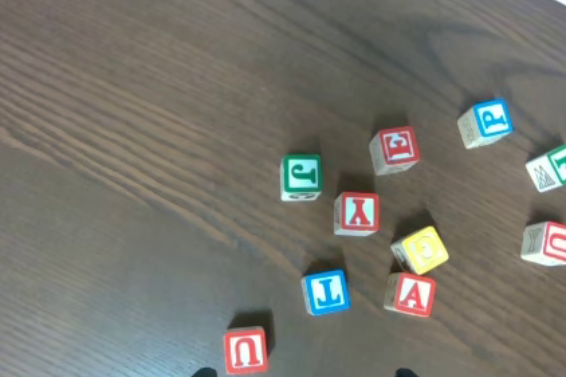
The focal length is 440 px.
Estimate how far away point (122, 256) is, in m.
0.348
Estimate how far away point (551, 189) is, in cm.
39.9
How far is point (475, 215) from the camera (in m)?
0.387
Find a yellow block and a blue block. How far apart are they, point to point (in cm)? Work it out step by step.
Yellow block: at (424, 246), depth: about 34.6 cm
Blue block: at (326, 286), depth: about 33.3 cm
Offset across the image: about 8.4 cm
Depth offset = 34.6 - 33.3 = 1.3 cm
Straight-line distance = sqrt(offset across the image^2 + depth offset^2) = sqrt(8.4^2 + 1.3^2) = 8.5 cm
